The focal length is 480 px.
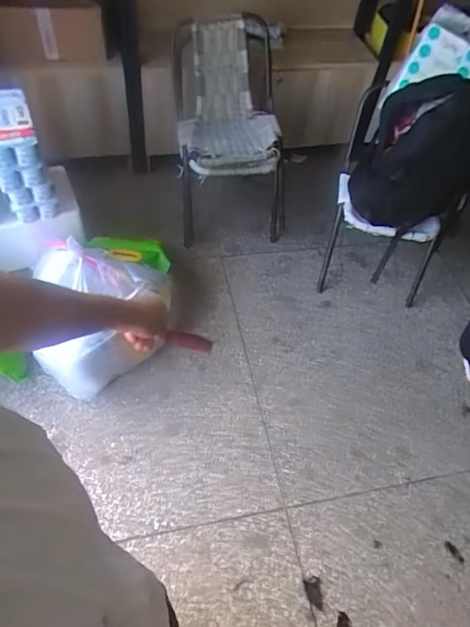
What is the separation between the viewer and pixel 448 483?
1.368 metres

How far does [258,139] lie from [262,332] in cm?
66.3

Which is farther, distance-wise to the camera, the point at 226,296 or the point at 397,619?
the point at 226,296

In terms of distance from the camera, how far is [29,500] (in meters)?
0.220

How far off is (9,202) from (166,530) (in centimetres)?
93.4

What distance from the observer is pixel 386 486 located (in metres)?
1.352

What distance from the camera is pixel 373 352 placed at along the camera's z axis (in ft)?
5.422

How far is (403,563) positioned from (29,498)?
127.3 cm

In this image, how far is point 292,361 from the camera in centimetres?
157.6

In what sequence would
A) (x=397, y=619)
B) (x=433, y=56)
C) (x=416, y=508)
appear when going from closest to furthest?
1. (x=397, y=619)
2. (x=416, y=508)
3. (x=433, y=56)

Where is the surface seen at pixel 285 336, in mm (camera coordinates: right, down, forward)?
(173, 80, 1626)

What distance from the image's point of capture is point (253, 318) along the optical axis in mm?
1665

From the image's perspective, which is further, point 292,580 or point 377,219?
point 377,219

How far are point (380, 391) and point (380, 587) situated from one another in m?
0.585

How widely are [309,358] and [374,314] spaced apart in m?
0.335

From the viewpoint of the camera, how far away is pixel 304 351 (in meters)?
1.598

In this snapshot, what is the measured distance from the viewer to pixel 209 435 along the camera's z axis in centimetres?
139.9

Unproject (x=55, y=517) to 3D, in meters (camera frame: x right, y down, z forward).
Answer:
(-0.086, 0.098, 0.229)

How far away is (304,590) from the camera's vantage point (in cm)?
117.6

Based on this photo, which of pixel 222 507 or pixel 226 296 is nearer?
pixel 222 507

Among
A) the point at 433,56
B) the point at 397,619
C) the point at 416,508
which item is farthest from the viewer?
the point at 433,56

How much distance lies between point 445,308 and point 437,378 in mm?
283

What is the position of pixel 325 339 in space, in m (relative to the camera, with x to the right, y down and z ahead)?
(0.315, 0.091, 1.652)
